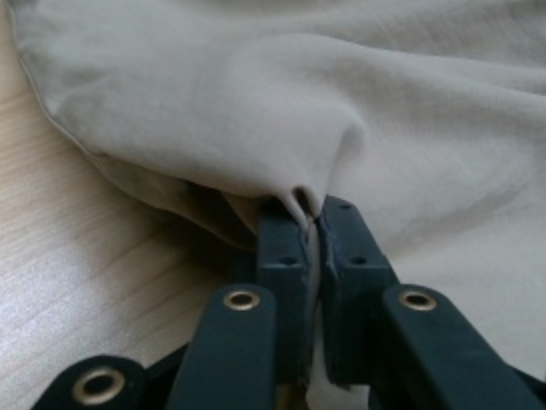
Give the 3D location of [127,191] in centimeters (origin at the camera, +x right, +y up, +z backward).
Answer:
(-5.1, 0.5, -14.9)

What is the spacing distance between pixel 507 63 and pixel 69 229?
19.1 cm

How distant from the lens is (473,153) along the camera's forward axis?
0.168 m

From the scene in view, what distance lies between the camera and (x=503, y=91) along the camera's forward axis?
6.78 inches

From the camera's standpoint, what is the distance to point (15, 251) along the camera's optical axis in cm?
13.9

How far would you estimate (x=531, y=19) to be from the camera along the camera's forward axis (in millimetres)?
187

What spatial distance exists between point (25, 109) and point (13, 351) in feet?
0.313

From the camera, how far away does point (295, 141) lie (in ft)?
0.370

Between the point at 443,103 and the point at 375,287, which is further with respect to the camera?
the point at 443,103

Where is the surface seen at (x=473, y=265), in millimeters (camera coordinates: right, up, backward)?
(70, -21, -154)

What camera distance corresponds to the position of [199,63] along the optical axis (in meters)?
0.127

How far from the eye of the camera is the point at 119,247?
0.150 meters

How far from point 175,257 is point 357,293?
3.54 inches

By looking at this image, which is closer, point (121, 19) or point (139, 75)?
point (139, 75)

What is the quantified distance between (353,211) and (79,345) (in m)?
0.092

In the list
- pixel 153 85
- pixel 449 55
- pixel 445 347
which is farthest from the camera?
pixel 449 55

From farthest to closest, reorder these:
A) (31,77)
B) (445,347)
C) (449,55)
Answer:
1. (449,55)
2. (31,77)
3. (445,347)

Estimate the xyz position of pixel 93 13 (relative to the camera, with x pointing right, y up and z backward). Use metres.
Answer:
(-0.069, 0.074, -0.164)

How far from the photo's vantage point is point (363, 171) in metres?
0.145

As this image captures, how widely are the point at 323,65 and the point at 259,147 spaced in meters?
0.061

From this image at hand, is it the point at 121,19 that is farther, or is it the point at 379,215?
the point at 121,19

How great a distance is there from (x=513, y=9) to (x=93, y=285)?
199 millimetres

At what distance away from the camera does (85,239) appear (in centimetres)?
14.8
